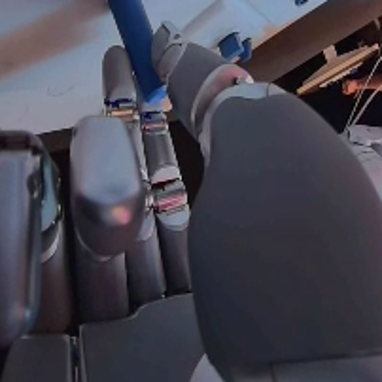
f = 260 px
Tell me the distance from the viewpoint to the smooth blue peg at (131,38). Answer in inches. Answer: Depth: 4.4 inches.
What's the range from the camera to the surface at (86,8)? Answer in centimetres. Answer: I'd estimate 12.0 centimetres.
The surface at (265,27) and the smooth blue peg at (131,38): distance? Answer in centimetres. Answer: That's roughly 21.5 centimetres.
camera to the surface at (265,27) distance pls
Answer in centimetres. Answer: 26.5 centimetres from the camera.
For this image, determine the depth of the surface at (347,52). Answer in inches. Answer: The depth is 54.2 inches.
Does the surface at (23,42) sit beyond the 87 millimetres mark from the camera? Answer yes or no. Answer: yes
